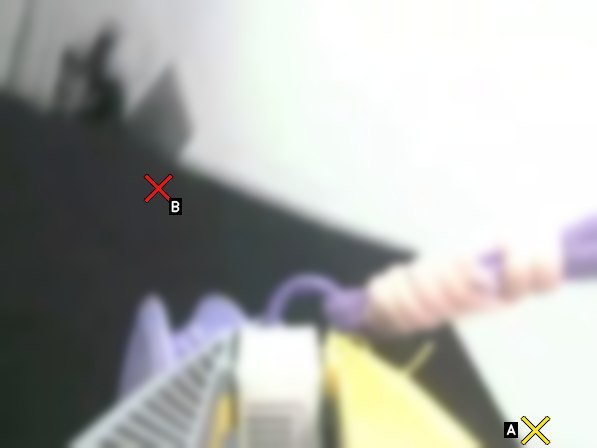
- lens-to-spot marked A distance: 70.8 cm
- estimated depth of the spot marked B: 54.6 cm
